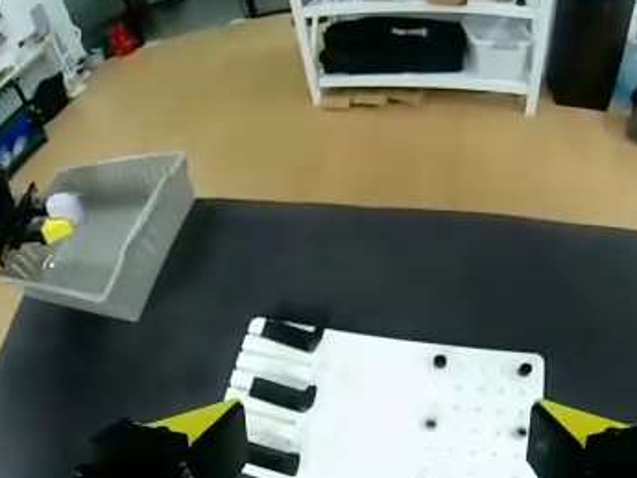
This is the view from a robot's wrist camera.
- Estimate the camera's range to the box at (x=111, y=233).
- 592 millimetres from the camera.
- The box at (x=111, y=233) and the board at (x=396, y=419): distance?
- Roughly 528 millimetres.
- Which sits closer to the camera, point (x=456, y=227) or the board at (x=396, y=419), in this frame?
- It looks like the board at (x=396, y=419) is nearer.
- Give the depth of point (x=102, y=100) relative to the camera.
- 3211 millimetres or so.
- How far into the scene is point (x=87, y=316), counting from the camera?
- Roughly 490 millimetres from the viewpoint.
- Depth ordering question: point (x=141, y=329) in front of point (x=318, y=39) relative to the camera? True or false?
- True.
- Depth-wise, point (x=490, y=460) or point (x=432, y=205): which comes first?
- Point (x=490, y=460) is nearer.
